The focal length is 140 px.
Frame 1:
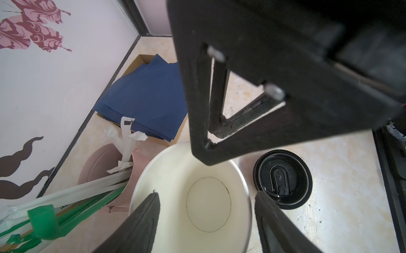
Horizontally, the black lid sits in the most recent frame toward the right.
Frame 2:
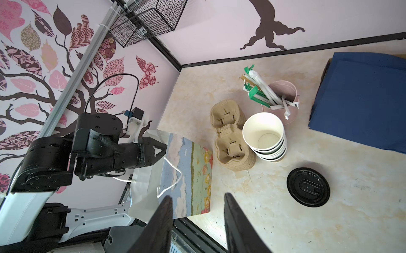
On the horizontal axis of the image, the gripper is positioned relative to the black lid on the left.
